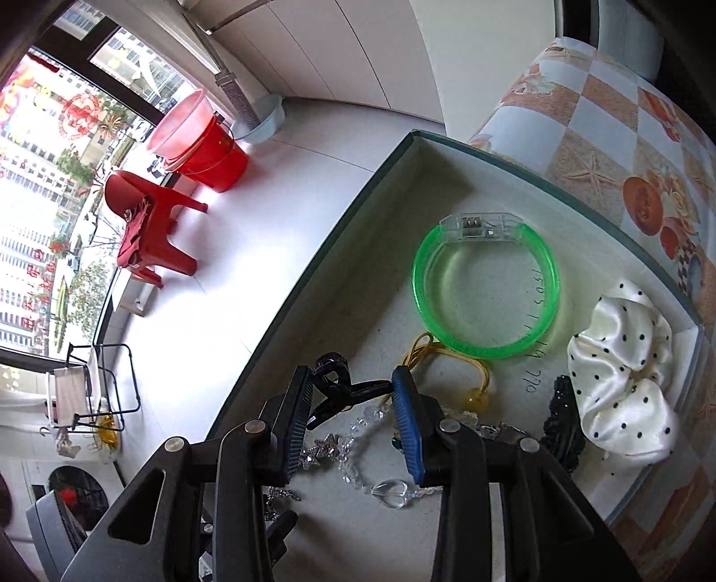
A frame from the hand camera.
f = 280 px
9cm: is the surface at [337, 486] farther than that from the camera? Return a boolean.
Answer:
True
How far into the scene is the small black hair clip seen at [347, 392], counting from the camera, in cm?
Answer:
12.2cm
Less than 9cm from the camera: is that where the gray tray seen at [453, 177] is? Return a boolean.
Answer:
False
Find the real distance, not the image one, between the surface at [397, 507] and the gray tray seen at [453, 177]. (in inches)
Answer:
7.6in
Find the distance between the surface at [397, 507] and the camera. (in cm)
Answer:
12.2cm
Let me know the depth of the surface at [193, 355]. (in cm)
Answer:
101.6cm
